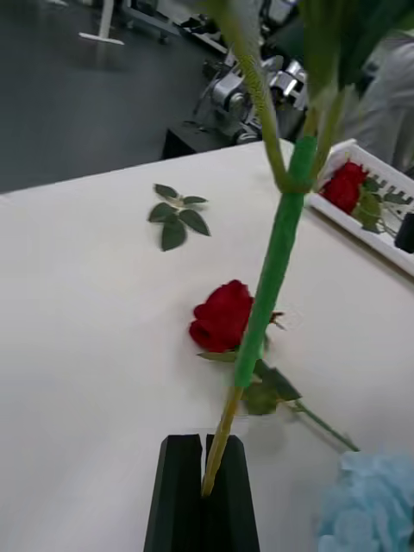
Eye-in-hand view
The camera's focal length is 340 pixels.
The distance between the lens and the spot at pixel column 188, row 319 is 0.384 m.
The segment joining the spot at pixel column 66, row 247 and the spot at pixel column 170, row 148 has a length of 2.126 m.
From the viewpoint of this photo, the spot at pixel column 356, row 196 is 0.762 m away.
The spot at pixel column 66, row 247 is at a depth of 0.392 m.
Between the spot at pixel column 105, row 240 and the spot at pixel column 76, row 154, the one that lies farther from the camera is the spot at pixel column 76, row 154.
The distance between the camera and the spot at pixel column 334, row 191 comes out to 0.776 m.
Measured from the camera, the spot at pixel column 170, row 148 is 2.339 m away.
